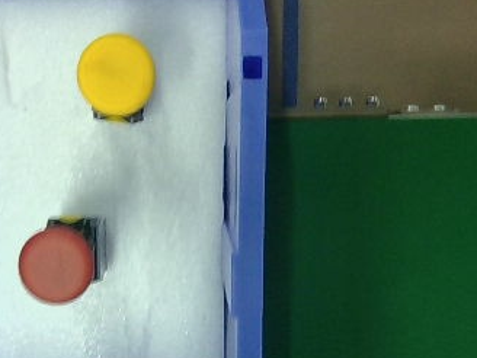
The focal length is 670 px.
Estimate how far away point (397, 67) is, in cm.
42.8
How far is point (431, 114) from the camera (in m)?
0.37
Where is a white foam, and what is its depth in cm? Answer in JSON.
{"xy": [135, 348], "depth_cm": 42.3}
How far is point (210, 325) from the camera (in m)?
0.42
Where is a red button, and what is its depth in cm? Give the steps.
Pixel: (54, 261)
Edge pixels: (30, 291), (83, 238)
Span in the image = sqrt((83 - 30)^2 + (291 - 238)^2) = 75 px
Actual span: about 3.7 cm
Depth = focal length * actual span / span in the image = 670 * 3.7 / 75 = 33.1 cm
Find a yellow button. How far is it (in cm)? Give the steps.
Pixel: (115, 72)
Edge pixels: (116, 34), (116, 117)
Span in the image = 117 - 34 = 83 px
Actual span: about 4.0 cm
Depth = focal length * actual span / span in the image = 670 * 4.0 / 83 = 32.3 cm
